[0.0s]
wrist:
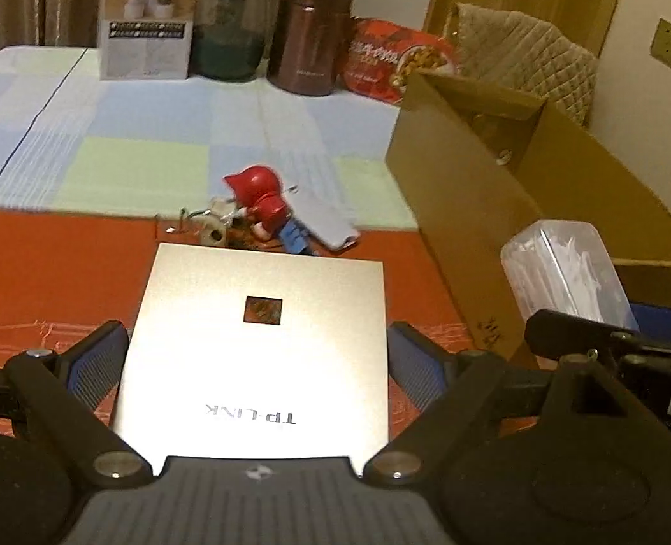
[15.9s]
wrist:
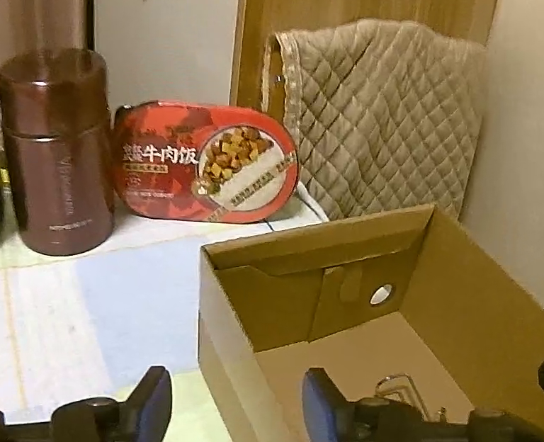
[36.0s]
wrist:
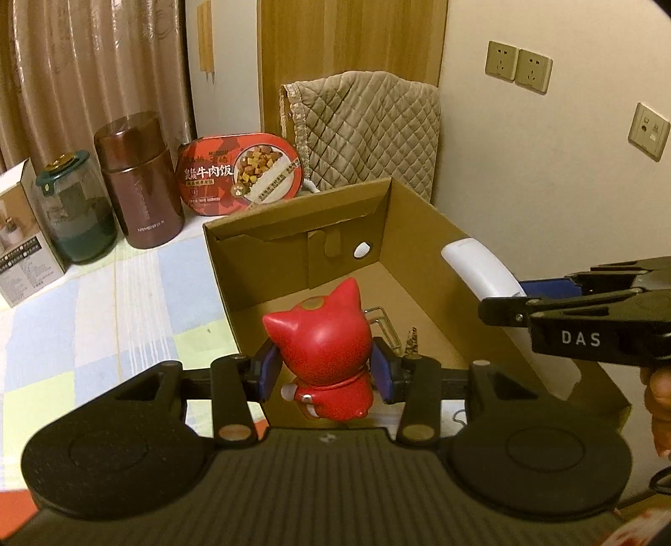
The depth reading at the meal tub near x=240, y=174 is 0.465 m.
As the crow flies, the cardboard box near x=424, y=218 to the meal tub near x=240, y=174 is 0.298 m.
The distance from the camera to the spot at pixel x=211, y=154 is 0.445 m.
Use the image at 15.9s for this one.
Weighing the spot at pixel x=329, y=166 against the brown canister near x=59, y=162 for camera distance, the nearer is the brown canister near x=59, y=162.
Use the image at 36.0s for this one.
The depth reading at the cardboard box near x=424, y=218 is 0.312 m.
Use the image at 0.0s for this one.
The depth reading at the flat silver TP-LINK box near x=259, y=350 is 0.147 m.
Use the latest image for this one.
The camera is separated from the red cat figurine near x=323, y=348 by 0.128 m.
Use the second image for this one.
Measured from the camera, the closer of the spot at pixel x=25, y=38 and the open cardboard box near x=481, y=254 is the open cardboard box near x=481, y=254.
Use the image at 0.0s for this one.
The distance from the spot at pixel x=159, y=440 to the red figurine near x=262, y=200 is 0.318 m.
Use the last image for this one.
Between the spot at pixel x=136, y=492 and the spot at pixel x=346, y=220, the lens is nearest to the spot at pixel x=136, y=492.
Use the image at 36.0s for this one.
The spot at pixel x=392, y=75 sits 0.579 m from the camera.
